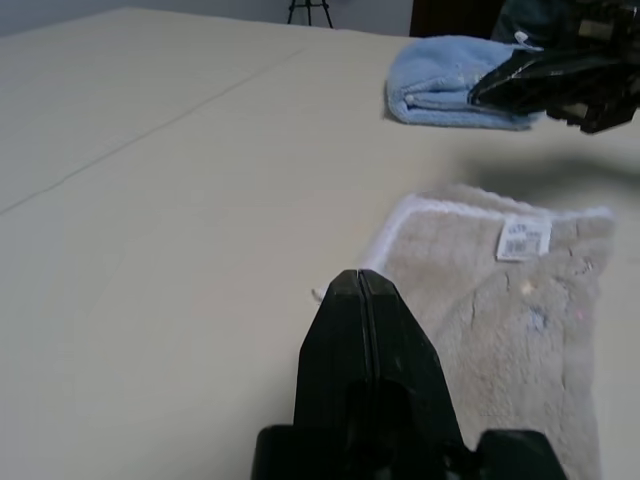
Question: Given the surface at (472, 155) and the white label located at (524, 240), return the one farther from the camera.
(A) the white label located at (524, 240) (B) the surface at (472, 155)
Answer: (B)

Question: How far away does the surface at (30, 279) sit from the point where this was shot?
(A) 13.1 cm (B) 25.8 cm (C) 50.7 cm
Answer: (B)

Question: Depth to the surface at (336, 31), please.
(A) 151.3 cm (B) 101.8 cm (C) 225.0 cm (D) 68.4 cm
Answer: (D)

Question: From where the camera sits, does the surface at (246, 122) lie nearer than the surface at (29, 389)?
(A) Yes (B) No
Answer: (B)

